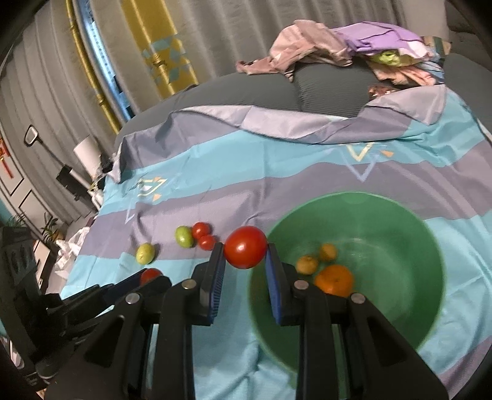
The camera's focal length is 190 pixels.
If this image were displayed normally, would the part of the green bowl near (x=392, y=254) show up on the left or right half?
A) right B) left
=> A
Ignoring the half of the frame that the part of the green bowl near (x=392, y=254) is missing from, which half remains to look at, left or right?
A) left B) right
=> B
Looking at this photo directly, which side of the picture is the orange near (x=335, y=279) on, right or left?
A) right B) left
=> A
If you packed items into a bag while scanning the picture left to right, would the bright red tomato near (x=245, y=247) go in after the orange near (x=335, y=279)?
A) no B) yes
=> A
